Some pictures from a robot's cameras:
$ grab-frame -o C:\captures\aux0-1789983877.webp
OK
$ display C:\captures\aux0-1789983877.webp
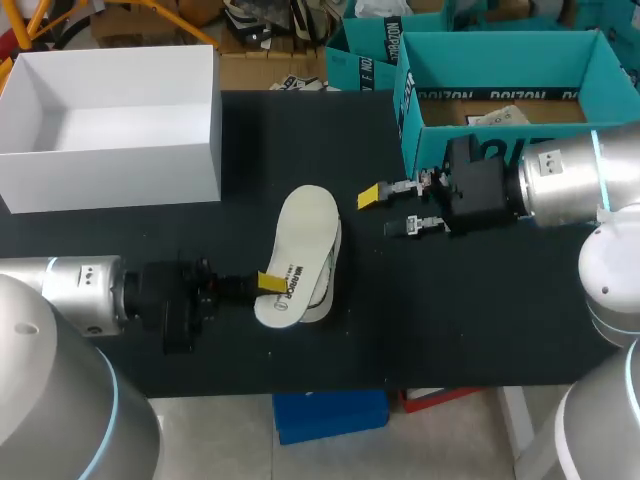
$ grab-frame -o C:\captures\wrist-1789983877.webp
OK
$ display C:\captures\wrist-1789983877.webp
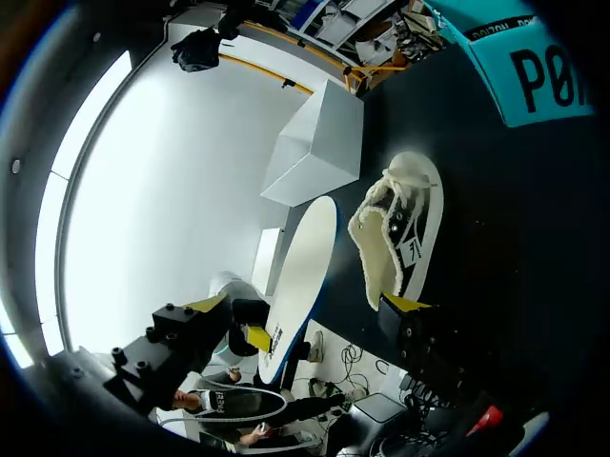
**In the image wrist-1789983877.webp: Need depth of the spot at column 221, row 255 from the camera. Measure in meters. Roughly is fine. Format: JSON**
{"estimate_m": 1.46}

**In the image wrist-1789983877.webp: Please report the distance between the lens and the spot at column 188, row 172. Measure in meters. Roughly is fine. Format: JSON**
{"estimate_m": 1.32}

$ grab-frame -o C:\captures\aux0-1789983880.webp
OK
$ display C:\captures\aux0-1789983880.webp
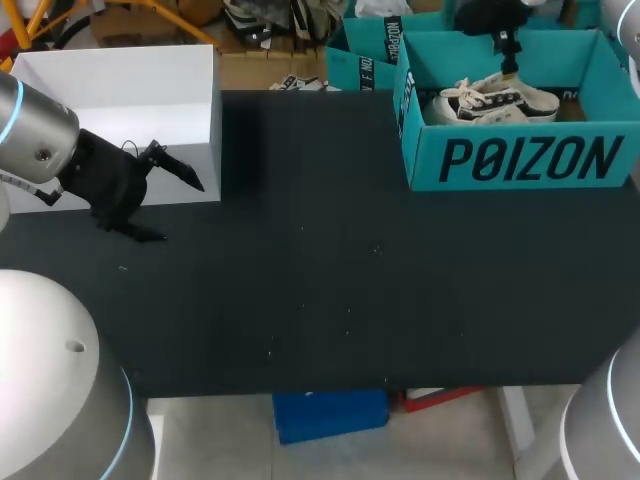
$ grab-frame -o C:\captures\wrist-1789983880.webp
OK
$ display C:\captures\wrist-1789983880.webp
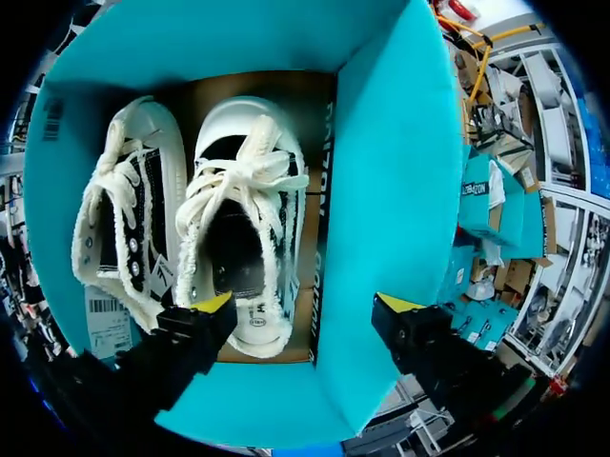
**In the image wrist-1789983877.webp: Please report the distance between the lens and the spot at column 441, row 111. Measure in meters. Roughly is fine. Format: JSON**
{"estimate_m": 0.27}

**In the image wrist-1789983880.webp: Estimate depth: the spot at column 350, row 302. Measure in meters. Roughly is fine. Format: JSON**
{"estimate_m": 0.15}

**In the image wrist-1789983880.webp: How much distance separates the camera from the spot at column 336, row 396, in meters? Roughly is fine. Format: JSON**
{"estimate_m": 0.17}

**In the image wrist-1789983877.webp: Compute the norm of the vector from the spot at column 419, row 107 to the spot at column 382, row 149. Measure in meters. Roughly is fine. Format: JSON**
{"estimate_m": 0.14}

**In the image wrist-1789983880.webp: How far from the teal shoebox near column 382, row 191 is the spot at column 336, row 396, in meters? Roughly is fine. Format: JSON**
{"estimate_m": 0.22}

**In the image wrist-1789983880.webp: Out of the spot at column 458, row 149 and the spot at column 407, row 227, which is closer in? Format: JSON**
{"estimate": "spot at column 458, row 149"}

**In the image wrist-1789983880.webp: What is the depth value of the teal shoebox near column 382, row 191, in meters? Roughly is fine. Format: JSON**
{"estimate_m": 0.11}

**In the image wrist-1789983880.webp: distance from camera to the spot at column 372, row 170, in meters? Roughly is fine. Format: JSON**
{"estimate_m": 0.12}

